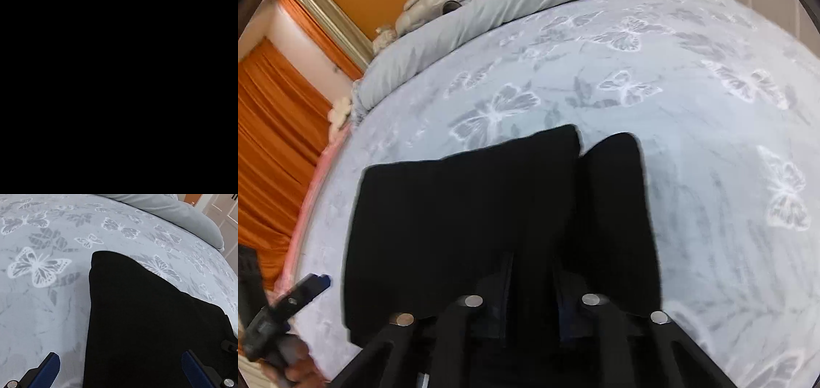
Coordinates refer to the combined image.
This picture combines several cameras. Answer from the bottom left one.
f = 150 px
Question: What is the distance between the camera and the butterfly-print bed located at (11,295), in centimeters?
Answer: Estimated at 18.2 centimeters.

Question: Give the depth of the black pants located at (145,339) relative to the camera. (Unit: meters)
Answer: 0.159 meters from the camera.

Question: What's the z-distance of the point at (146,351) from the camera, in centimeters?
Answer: It's roughly 15.2 centimeters from the lens.

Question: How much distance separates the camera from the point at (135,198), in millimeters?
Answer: I'd say 708 millimeters.

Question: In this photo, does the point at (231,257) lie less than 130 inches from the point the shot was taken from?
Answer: yep

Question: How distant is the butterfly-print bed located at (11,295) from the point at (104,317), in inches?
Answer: Best guess: 5.9 inches.

